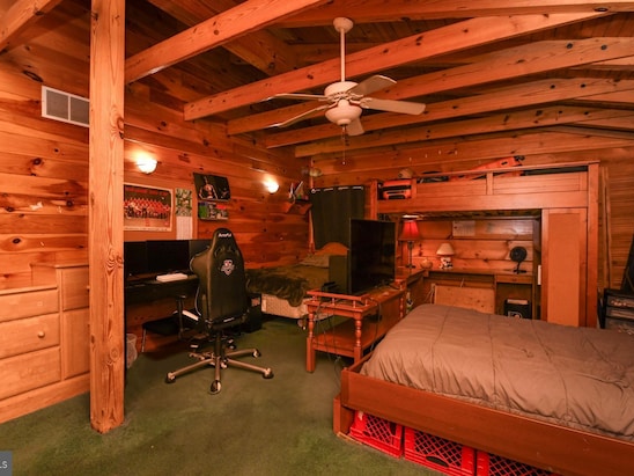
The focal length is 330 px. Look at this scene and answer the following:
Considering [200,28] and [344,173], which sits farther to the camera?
[344,173]

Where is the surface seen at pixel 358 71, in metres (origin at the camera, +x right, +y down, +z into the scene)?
(0.32, -1.33, 2.66)

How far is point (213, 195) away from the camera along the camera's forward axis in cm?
406

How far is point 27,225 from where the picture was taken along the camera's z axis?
2.50 meters

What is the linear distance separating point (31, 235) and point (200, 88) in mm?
2386

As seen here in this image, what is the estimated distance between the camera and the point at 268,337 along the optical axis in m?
3.78

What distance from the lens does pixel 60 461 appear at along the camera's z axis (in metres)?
1.70

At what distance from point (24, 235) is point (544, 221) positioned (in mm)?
5016

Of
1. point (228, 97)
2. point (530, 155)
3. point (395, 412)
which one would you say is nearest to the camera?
point (395, 412)

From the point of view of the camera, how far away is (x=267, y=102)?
458 cm

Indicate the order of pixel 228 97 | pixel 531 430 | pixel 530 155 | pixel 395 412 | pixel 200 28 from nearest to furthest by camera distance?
pixel 531 430, pixel 395 412, pixel 200 28, pixel 228 97, pixel 530 155

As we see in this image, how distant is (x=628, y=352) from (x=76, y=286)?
354 cm

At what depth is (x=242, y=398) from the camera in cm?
239

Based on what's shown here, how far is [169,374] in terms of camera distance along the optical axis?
8.52ft

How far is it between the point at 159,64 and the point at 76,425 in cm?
257

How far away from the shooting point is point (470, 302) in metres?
4.83

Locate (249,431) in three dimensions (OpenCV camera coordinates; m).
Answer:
(-0.42, 1.18, 2.01)

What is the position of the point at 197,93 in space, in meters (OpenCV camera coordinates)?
(-1.42, -1.70, 3.86)

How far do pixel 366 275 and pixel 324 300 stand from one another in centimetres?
52

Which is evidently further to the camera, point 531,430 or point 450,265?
point 450,265

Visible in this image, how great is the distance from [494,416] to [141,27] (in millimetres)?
4169

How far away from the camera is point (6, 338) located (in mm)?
2016

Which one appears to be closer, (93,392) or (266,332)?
(93,392)
